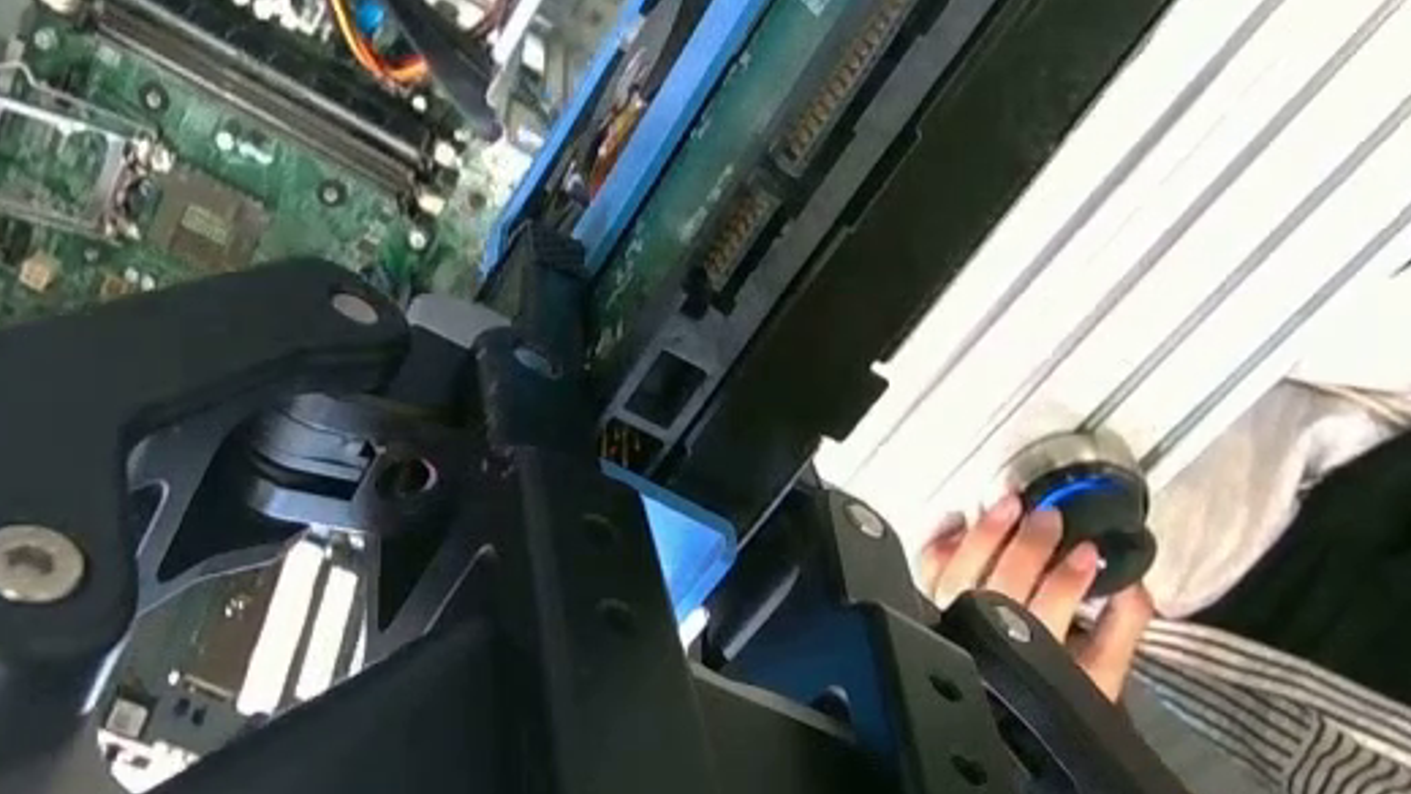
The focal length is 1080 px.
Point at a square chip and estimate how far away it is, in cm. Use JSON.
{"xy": [207, 227], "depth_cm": 44.1}
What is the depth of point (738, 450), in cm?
12.4
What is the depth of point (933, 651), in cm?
10.2
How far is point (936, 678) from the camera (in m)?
0.098
